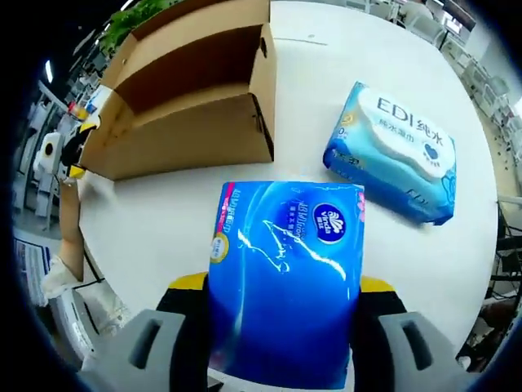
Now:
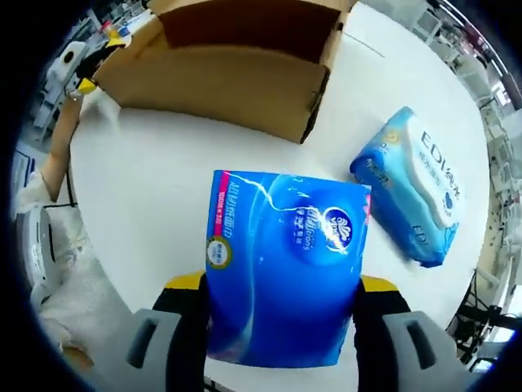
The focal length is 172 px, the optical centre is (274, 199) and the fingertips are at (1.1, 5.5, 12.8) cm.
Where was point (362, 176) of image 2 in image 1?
[337, 167]
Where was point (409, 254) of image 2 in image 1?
[418, 219]
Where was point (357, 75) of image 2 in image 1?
[303, 74]
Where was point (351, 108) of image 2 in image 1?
[307, 108]
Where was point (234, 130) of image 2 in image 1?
[211, 171]
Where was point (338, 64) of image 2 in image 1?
[280, 73]
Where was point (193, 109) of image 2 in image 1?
[172, 165]
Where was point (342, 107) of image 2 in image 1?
[299, 111]
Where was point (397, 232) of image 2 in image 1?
[396, 203]
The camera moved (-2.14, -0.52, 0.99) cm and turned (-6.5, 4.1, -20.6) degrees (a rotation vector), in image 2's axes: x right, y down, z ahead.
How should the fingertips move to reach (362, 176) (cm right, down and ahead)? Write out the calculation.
Same point in image 1: (337, 167)
Lens distortion: too large to triangulate
Estimated depth ≈ 13.3 cm
Right of the camera ≈ 7.5 cm
Down from the camera ≈ -2.0 cm
Offset = (right, down, depth) - fingertips = (7.5, -2.0, 13.3) - (1.1, 5.5, 12.8) = (6.4, -7.5, 0.5) cm
Would the fingertips close on that exact spot? no
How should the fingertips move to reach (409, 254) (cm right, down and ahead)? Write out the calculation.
Same point in image 1: (418, 219)
Lens distortion: too large to triangulate
Estimated depth ≈ 13.4 cm
Right of the camera ≈ 14.4 cm
Down from the camera ≈ 5.8 cm
Offset = (right, down, depth) - fingertips = (14.4, 5.8, 13.4) - (1.1, 5.5, 12.8) = (13.3, 0.3, 0.6) cm
Would the fingertips close on that exact spot? no
